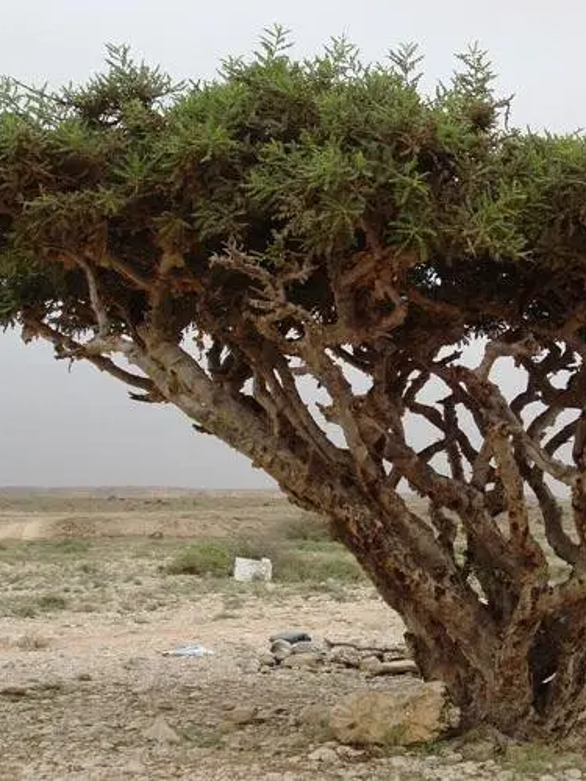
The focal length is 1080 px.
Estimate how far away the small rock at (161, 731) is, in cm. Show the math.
Opposite edges: (152, 720), (177, 742)
Physical size ≈ 27.3 cm
Apparent size = √((177 - 152)² + (742 - 720)²) = 33 px
Distance from the camera = focal length × physical size / apparent size = 1080 × 27.3 / 33 = 893.5 cm
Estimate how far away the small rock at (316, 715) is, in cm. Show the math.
Opposite edges: (296, 718), (329, 718)
Physical size ≈ 28.7 cm
Apparent size = 329 - 296 = 33 px
Distance from the camera = focal length × physical size / apparent size = 1080 × 28.7 / 33 = 939.3 cm
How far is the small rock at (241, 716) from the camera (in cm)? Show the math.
Opposite edges: (225, 716), (258, 715)
Physical size ≈ 29.8 cm
Apparent size = √((258 - 225)² + (716 - 715)²) = 33 px
Distance from the camera = focal length × physical size / apparent size = 1080 × 29.8 / 33 = 975.3 cm
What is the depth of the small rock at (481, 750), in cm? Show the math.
Opposite edges: (458, 746), (501, 750)
Physical size ≈ 32.0 cm
Apparent size = √((501 - 458)² + (750 - 746)²) = 43 px
Distance from the camera = focal length × physical size / apparent size = 1080 × 32.0 / 43 = 803.7 cm
